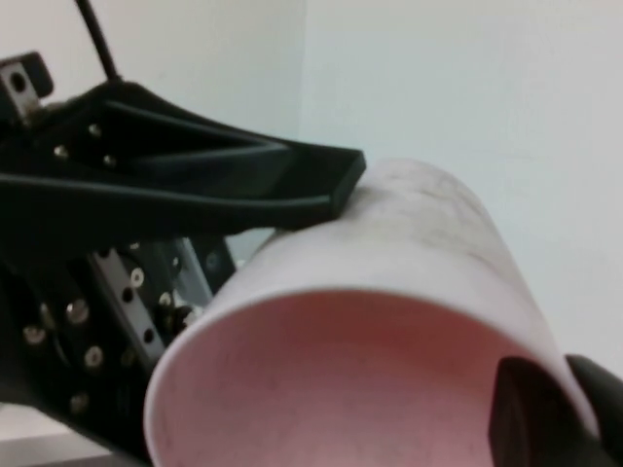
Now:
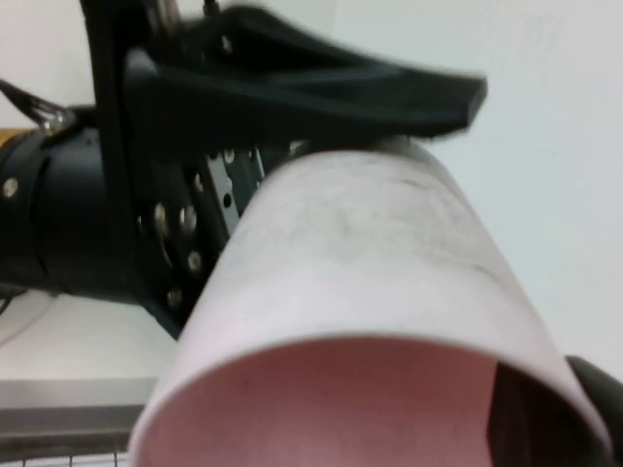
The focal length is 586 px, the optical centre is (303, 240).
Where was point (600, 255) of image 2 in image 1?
[614, 246]
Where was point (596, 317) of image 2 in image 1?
[618, 309]
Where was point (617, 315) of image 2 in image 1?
out of view
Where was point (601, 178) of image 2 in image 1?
[605, 169]
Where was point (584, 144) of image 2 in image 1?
[584, 137]
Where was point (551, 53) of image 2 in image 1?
[540, 51]
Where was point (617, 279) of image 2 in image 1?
out of view
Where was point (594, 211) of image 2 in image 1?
[602, 203]
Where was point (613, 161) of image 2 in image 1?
[615, 151]
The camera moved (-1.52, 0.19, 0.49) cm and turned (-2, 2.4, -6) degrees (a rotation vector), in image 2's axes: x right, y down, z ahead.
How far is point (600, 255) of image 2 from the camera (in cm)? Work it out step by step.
Match in image 1: (614, 246)
Lens distortion: small
With the camera's turn undone = (614, 246) rotated by (2, -2.4, 6) degrees = (582, 256)
Parallax in x = 582 − 600 = -18 px
Pixels from centre = 582 − 303 = 279 px
Depth = (focal length × move right − pixels from centre × move ahead) ÷ parallax = (586 × (-1.52) − 279 × 0.49) ÷ (-18) = (-890.72 − 136.71) ÷ (-18) = -1027.43 ÷ (-18) = 57.1 cm
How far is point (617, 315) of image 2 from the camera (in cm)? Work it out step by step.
Match in image 1: out of view, so can't triangulate
Depth by eye ≈ 56.8 cm
